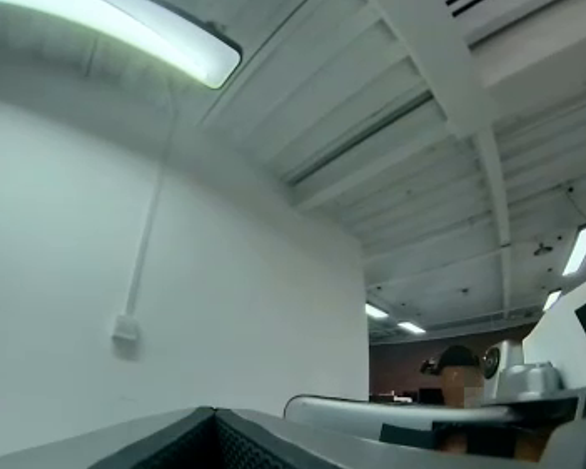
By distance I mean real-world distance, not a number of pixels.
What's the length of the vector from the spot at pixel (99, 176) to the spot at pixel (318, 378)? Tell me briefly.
~63 inches

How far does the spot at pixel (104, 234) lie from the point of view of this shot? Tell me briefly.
31 inches.

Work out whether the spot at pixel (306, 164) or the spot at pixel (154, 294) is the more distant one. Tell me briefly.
Looks like the spot at pixel (306, 164).

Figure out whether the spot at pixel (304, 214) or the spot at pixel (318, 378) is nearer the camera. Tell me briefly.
I'd say the spot at pixel (318, 378).

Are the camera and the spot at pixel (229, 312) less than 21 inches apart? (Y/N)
N.

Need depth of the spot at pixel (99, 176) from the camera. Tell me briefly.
Around 33 inches.

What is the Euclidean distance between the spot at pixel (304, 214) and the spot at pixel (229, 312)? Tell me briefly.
My estimate is 40 inches.

